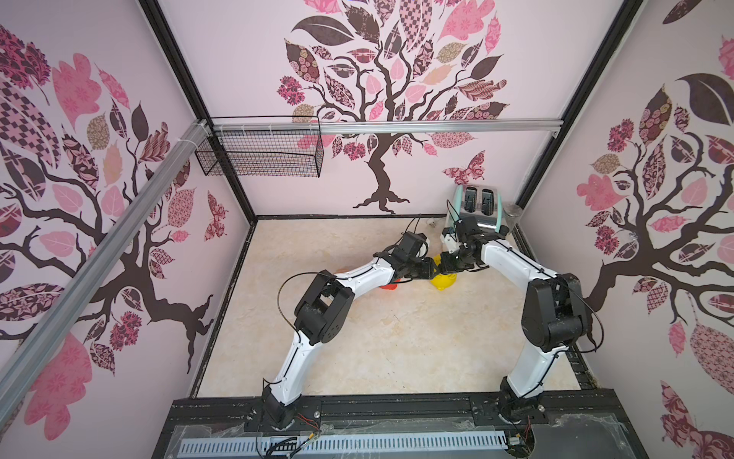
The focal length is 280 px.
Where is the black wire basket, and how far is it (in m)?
(218, 153), 0.992 m
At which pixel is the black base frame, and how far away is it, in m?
(599, 426), 0.735 m
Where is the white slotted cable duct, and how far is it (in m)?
(476, 441), 0.714 m
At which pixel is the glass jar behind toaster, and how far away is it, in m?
(510, 214), 1.044 m
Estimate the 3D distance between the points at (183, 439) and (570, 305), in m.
0.962
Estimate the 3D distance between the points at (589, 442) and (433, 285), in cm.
57.8
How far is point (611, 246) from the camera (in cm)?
78.5
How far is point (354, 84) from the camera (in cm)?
86.0
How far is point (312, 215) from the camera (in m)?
1.271
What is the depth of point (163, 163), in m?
0.738
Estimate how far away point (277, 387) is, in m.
0.633
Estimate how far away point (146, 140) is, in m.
0.691
